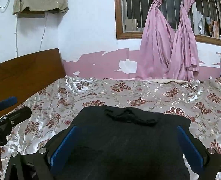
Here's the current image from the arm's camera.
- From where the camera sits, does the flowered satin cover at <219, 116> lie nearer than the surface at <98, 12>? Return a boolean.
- True
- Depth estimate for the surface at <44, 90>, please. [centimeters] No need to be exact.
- ~119 centimeters.
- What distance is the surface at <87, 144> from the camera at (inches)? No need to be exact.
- ~15 inches.
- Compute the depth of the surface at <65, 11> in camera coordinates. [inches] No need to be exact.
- ~52 inches.
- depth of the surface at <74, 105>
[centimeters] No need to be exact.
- ~72 centimeters.
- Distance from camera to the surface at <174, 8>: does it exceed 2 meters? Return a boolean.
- False
